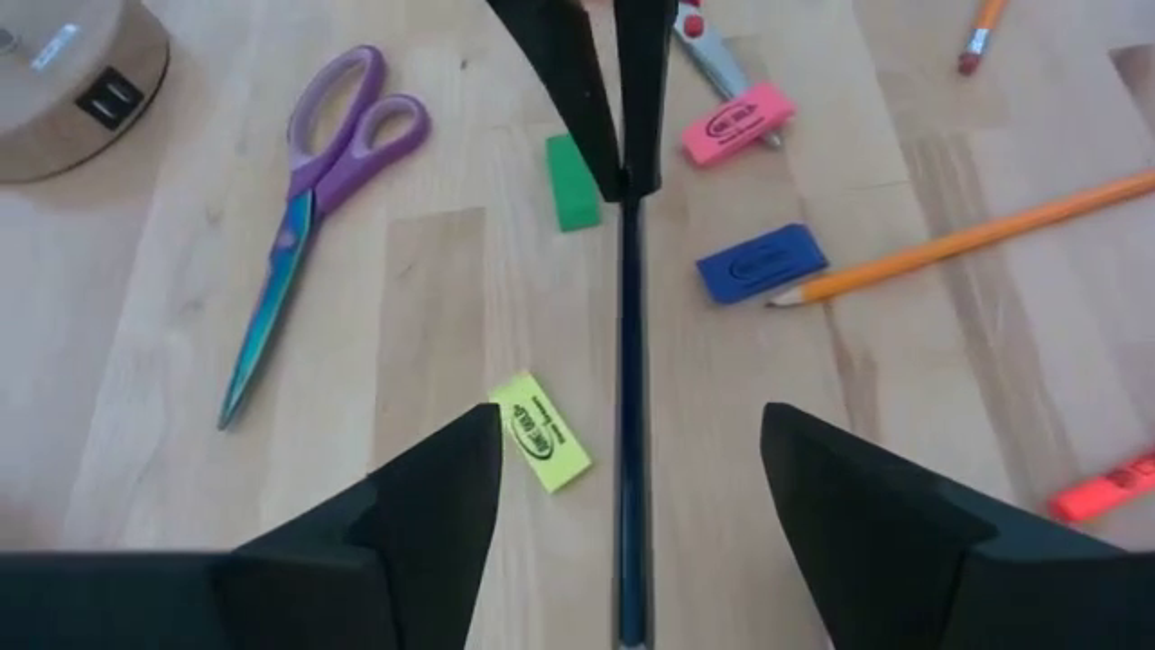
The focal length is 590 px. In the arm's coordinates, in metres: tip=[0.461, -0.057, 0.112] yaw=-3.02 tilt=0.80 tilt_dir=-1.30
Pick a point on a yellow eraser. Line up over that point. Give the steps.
Yellow eraser: pixel (538, 430)
Spot straight below the gripper: (657, 516)
Error right in the image ≈ -0.043 m
Error up in the image ≈ 0.032 m
Image right, in the arm's axes = (cos(yaw), sin(yaw)) = (cos(-3.02), sin(-3.02)) = (-0.993, -0.121)
Image up, in the arm's axes = (-sin(yaw), cos(yaw)) = (0.121, -0.993)
Move = error right · image right + error up · image up = -0.043 · (-0.993, -0.121) + 0.032 · (0.121, -0.993) = (0.047, -0.027) m
Goal = tip + move = (0.461, -0.057) + (0.047, -0.027) = (0.508, -0.084) m
Length of the move = √(0.047² + (-0.027)²) = 0.054 m
Lined up before the move (within 0.02 m)? 0.054 ≥ 0.02, so no
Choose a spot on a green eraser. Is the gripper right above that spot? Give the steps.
Green eraser: pixel (572, 181)
Spot straight below the gripper: (657, 516)
Error right in the image ≈ -0.030 m
Error up in the image ≈ 0.146 m
Image right, in the arm's axes = (cos(yaw), sin(yaw)) = (cos(-3.02), sin(-3.02)) = (-0.993, -0.121)
Image up, in the arm's axes = (-sin(yaw), cos(yaw)) = (0.121, -0.993)
Move = error right · image right + error up · image up = -0.030 · (-0.993, -0.121) + 0.146 · (0.121, -0.993) = (0.047, -0.141) m
Goal = tip + move = (0.461, -0.057) + (0.047, -0.141) = (0.508, -0.198) m
Length of the move = √(0.047² + (-0.141)²) = 0.149 m
Lined up (within 0.02 m)? 0.149 ≥ 0.02, so no
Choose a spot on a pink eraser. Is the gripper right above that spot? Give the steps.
Pink eraser: pixel (735, 125)
Spot straight below the gripper: (657, 516)
Error right in the image ≈ 0.044 m
Error up in the image ≈ 0.163 m
Image right, in the arm's axes = (cos(yaw), sin(yaw)) = (cos(-3.02), sin(-3.02)) = (-0.993, -0.121)
Image up, in the arm's axes = (-sin(yaw), cos(yaw)) = (0.121, -0.993)
Move = error right · image right + error up · image up = 0.044 · (-0.993, -0.121) + 0.163 · (0.121, -0.993) = (-0.024, -0.167) m
Goal = tip + move = (0.461, -0.057) + (-0.024, -0.167) = (0.437, -0.224) m
Length of the move = √((-0.024)² + (-0.167)²) = 0.169 m
Lined up (within 0.02 m)? 0.169 ≥ 0.02, so no
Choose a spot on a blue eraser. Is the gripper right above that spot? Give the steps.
Blue eraser: pixel (762, 262)
Spot straight below the gripper: (657, 516)
Error right in the image ≈ 0.048 m
Error up in the image ≈ 0.096 m
Image right, in the arm's axes = (cos(yaw), sin(yaw)) = (cos(-3.02), sin(-3.02)) = (-0.993, -0.121)
Image up, in the arm's axes = (-sin(yaw), cos(yaw)) = (0.121, -0.993)
Move = error right · image right + error up · image up = 0.048 · (-0.993, -0.121) + 0.096 · (0.121, -0.993) = (-0.036, -0.101) m
Goal = tip + move = (0.461, -0.057) + (-0.036, -0.101) = (0.425, -0.158) m
Length of the move = √((-0.036)² + (-0.101)²) = 0.107 m
Lined up (within 0.02 m)? 0.107 ≥ 0.02, so no
